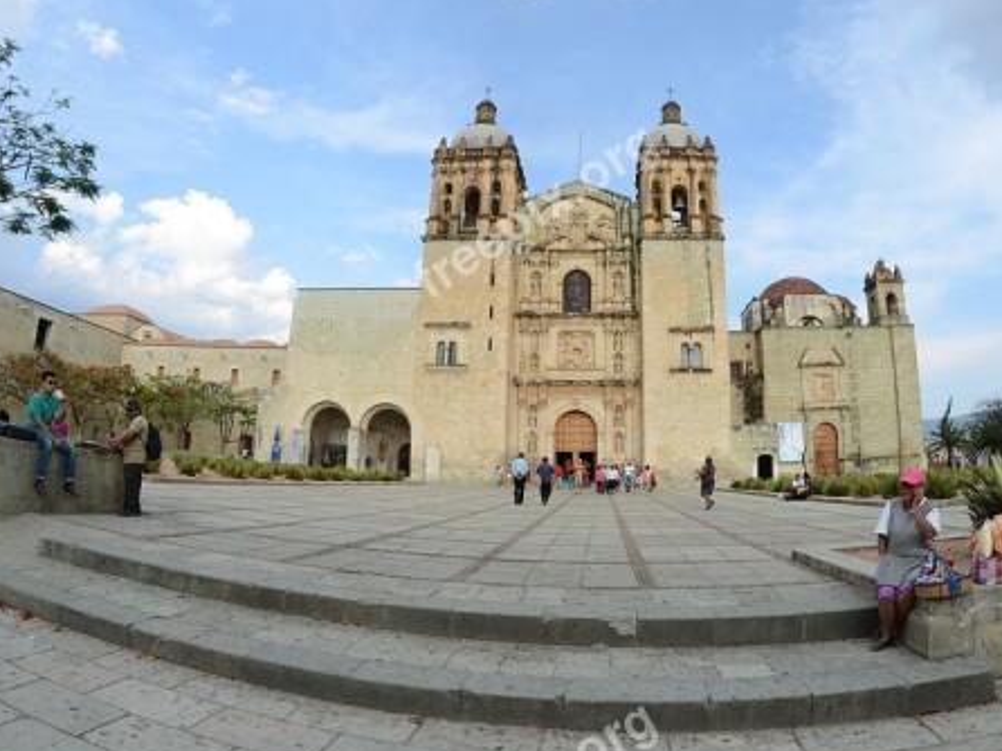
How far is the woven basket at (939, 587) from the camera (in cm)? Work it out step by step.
Edge pixels: (914, 588), (971, 583)
True size ≈ 34.6 cm
Apparent size = √((971 - 914)² + (588 - 583)²) = 57 px
Focal length ≈ 700 px
Depth = focal length · true size / apparent size = 700 · 34.6 / 57 = 424.9 cm
